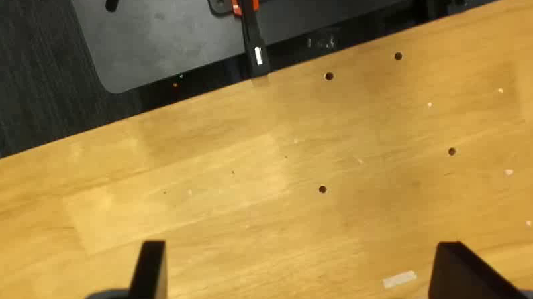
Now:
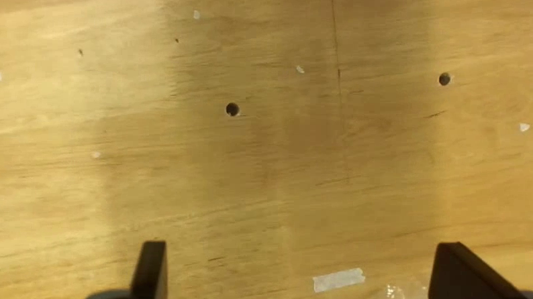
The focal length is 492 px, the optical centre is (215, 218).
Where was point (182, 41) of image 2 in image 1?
[289, 157]
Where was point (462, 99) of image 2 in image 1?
[465, 161]
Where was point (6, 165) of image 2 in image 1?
[198, 239]
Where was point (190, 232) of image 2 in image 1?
[305, 262]
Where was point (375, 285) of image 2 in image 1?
[423, 280]
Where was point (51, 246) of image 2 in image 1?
[228, 280]
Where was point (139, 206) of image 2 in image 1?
[275, 252]
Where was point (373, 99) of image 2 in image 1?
[407, 170]
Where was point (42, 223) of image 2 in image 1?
[222, 268]
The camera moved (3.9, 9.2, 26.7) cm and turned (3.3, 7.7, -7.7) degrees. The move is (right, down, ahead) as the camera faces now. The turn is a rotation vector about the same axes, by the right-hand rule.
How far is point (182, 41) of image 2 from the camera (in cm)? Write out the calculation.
Same point in image 1: (289, 157)
Lens distortion: small
Corrected for the turn = (289, 157) rotated by (-3.3, -7.7, 7.7) degrees = (228, 192)
Parallax in y = 192 − 41 = 151 px
Pixels from centre = 192 − 218 = -26 px
Depth = (focal length × move down − pixels from centre × move ahead) ÷ parallax = (492 × 9.2 − (-26) × 26.7) ÷ 151 = (4526.4 − (-694.2)) ÷ 151 = 5220.6 ÷ 151 = 34.6 cm
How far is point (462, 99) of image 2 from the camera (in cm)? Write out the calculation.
Same point in image 1: (465, 161)
Lens distortion: small
Corrected for the turn = (465, 161) rotated by (-3.3, -7.7, 7.7) degrees = (389, 220)
Parallax in y = 220 − 99 = 121 px
Pixels from centre = 220 − 218 = 2 px
Depth = (focal length × move down − pixels from centre × move ahead) ÷ parallax = (492 × 9.2 − 2 × 26.7) ÷ 121 = (4526.4 − 53.4) ÷ 121 = 4473 ÷ 121 = 37.0 cm
